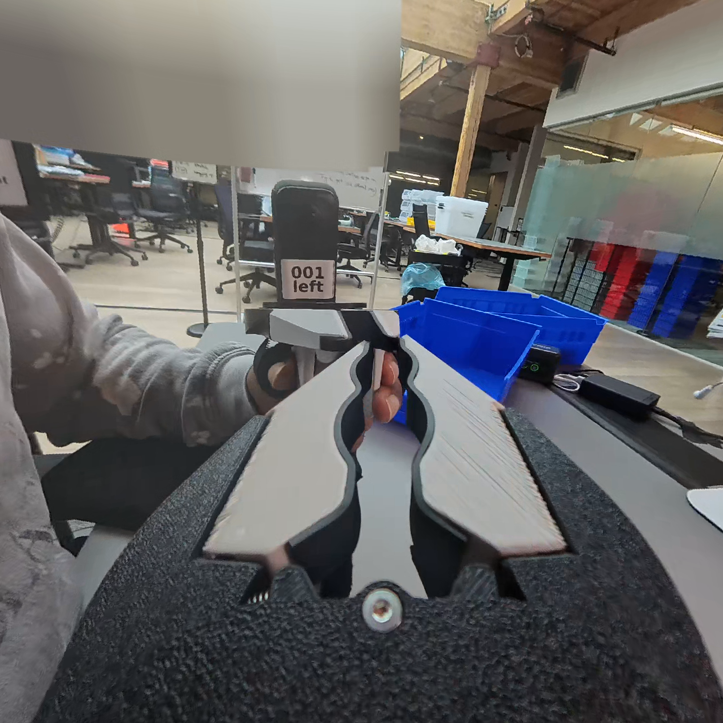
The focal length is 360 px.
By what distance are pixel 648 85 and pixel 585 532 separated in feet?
19.311

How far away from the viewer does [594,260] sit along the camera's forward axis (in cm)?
477.2

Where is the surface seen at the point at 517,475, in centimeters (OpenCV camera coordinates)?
(3.4, 2.5, 7.4)

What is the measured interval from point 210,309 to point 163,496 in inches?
122.05

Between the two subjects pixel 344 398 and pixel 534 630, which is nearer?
pixel 534 630

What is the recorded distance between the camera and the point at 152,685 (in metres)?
0.044

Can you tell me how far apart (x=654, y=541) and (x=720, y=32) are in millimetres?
5339

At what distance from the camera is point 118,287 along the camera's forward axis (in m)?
3.383

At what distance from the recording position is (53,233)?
4270mm

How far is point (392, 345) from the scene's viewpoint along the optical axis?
0.145 meters

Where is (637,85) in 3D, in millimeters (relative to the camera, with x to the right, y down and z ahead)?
(3180, -3141, 4078)

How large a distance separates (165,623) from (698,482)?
553 millimetres

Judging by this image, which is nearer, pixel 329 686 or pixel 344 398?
pixel 329 686

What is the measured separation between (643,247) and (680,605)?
524.9 cm

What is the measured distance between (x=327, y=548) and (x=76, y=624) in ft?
0.798

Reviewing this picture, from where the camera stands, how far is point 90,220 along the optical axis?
4.220 m

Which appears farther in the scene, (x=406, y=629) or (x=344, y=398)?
(x=344, y=398)

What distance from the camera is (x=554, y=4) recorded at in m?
4.466

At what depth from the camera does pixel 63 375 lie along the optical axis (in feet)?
1.027

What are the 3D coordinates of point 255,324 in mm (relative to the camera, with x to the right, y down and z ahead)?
(-57, -19, 204)

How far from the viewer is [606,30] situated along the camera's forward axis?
14.728 ft
